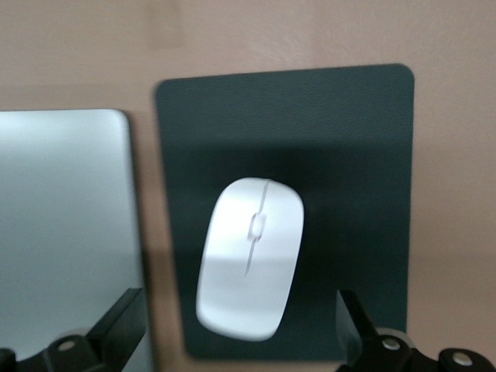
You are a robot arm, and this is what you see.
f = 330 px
Along the hand's own axes, what displacement gets it to the mouse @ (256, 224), in millimeters? Answer: right: 7 / up: 25 / forward: 51
